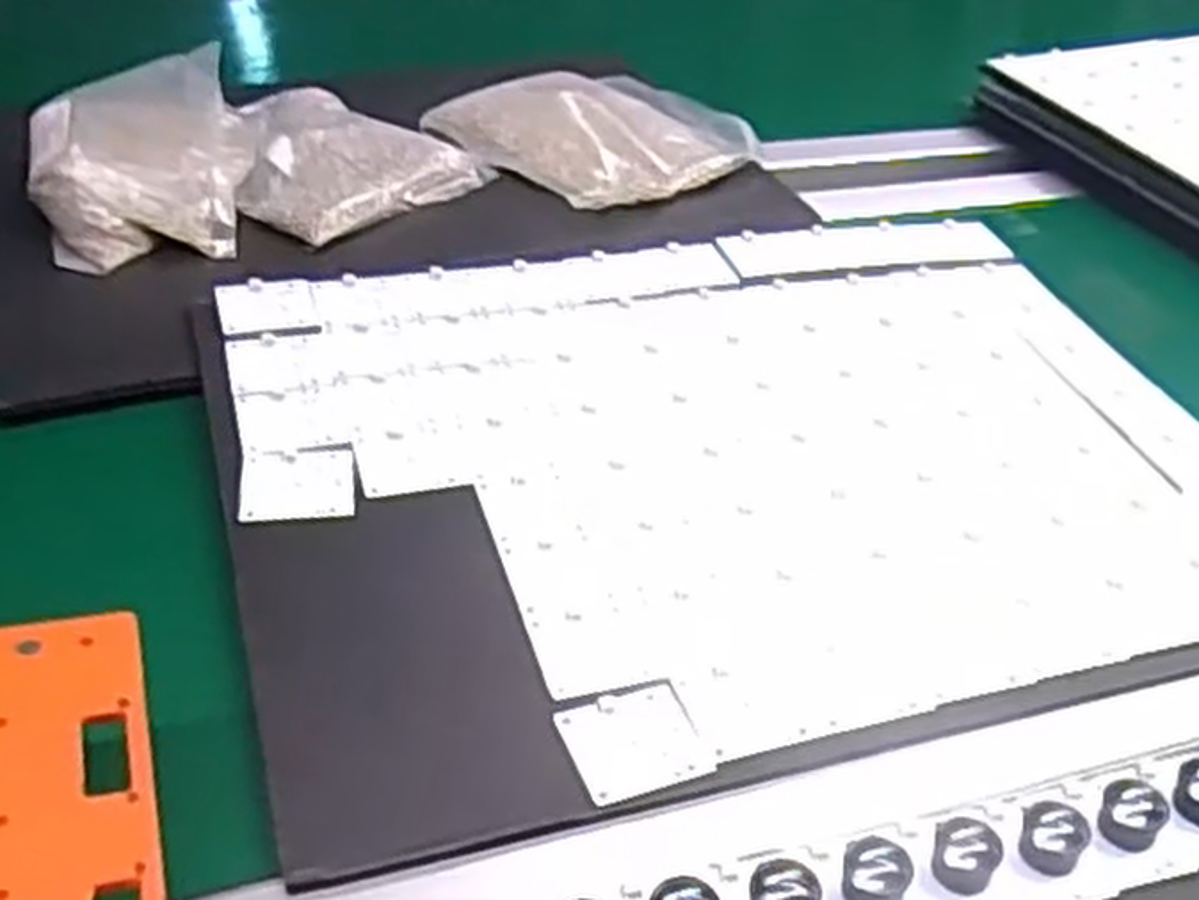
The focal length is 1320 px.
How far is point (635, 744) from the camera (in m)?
0.481
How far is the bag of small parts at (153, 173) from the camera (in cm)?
76.8
